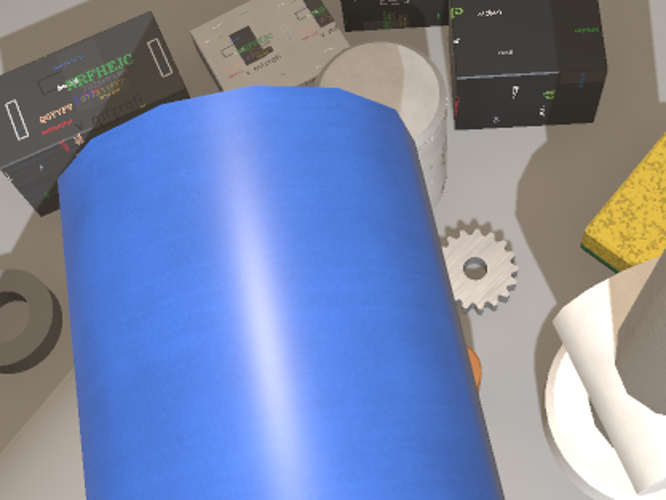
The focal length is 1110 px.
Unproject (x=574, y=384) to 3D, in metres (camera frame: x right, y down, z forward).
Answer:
(0.130, 0.072, 0.609)

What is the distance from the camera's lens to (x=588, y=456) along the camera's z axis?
59.5 cm

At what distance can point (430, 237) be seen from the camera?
0.283 meters

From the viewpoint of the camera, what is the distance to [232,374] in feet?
0.789

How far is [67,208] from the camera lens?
284mm

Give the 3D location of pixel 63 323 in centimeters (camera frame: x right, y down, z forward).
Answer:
(-16.6, 4.5, 68.4)

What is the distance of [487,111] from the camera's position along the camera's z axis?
681 millimetres

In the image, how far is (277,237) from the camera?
0.823 ft

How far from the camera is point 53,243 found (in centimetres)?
70.3

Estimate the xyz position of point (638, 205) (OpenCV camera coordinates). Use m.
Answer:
(0.178, -0.026, 0.648)

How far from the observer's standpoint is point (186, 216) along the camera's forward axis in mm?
254

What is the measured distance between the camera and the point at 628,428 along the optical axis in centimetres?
51.5
